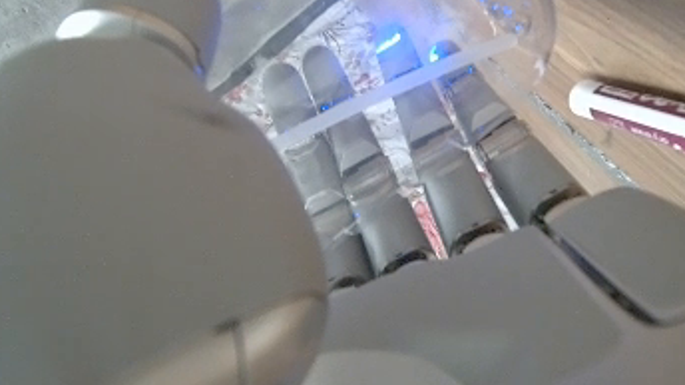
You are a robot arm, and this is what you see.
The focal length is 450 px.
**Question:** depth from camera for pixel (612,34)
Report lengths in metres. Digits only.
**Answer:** 0.181

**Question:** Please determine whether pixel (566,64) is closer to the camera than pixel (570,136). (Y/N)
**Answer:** Y

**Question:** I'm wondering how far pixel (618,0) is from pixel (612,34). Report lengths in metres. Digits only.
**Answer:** 0.020

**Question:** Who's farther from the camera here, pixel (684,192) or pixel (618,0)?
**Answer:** pixel (684,192)

